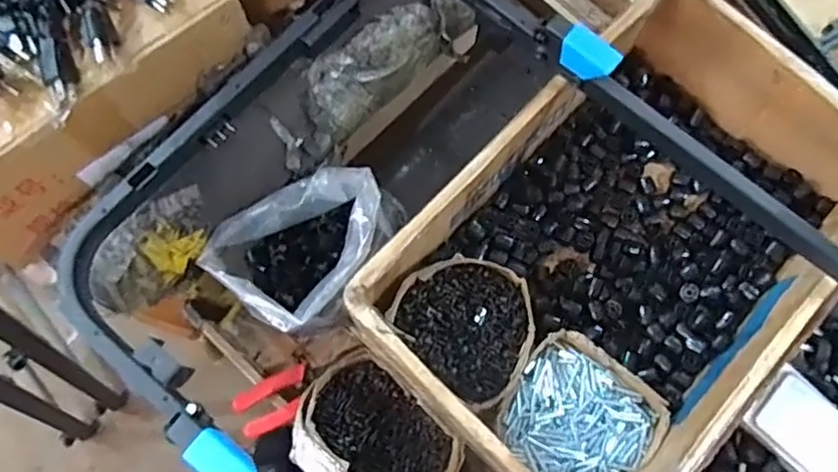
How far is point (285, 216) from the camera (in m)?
0.628
